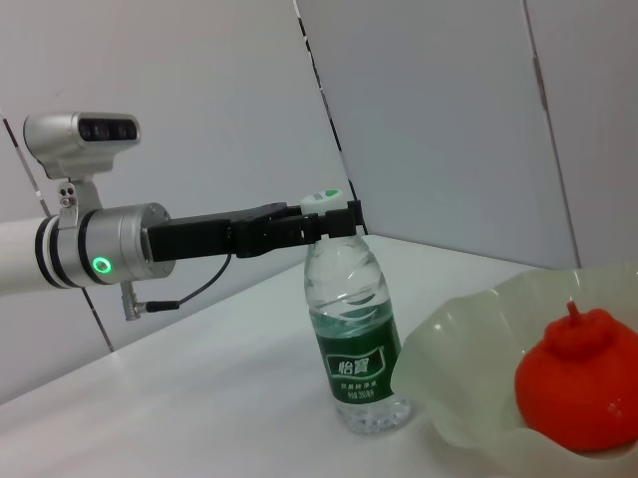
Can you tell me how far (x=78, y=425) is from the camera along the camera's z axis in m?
0.617

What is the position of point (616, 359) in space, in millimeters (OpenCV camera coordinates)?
(171, 70, 358)

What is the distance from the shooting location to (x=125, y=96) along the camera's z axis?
2.503ft

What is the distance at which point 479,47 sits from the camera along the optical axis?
22.79 inches

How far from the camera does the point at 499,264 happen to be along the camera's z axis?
2.216 feet

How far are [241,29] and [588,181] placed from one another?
1.646 ft

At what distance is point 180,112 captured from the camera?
795mm

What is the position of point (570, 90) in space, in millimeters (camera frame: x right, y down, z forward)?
(205, -126, 510)

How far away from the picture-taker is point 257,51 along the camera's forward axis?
0.830m

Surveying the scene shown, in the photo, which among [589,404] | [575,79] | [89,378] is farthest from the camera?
[89,378]

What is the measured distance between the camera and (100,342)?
0.794 m

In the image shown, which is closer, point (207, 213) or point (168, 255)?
point (168, 255)

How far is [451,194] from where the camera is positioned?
2.357 feet

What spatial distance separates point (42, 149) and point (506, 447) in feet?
1.137

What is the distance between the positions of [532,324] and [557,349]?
0.104 m

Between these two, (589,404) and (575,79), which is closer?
(589,404)

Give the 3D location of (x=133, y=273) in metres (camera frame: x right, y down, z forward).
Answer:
(-0.137, 0.023, 0.431)

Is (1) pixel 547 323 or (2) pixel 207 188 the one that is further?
(2) pixel 207 188

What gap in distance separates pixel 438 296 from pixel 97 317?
0.442 m

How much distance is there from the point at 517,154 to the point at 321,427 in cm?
32.2

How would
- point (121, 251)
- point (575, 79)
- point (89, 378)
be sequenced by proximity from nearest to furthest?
point (121, 251)
point (575, 79)
point (89, 378)

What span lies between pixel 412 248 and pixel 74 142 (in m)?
0.503

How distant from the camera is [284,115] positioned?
859mm
